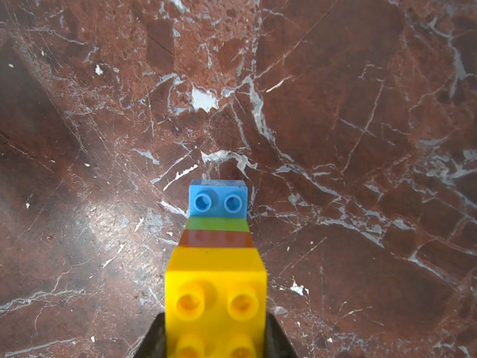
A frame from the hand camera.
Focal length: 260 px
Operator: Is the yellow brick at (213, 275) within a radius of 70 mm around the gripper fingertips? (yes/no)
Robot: Yes.
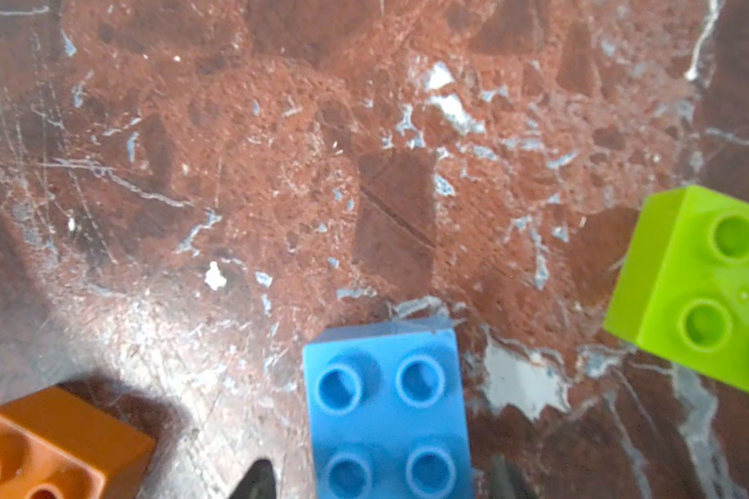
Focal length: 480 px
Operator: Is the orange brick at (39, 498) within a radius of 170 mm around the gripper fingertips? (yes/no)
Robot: Yes.
